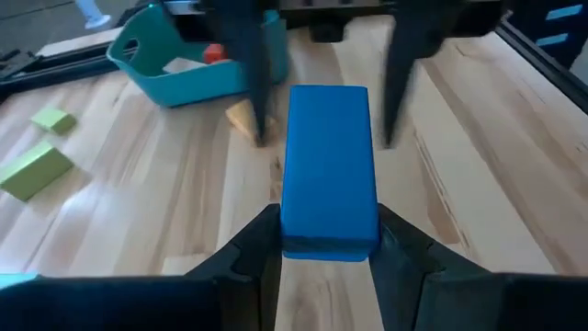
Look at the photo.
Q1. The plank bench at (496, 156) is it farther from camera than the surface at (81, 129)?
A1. no

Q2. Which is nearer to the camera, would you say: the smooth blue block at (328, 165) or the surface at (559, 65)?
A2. the smooth blue block at (328, 165)

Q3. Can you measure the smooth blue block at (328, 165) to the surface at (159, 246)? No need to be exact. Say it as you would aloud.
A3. two hundred four millimetres

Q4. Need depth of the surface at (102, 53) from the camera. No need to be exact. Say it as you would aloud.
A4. five hundred seven millimetres

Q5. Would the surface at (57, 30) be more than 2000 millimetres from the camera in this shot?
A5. yes

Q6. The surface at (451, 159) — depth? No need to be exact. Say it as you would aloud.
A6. two hundred forty-three millimetres

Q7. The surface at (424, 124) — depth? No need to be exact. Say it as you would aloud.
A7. two hundred seventy-two millimetres

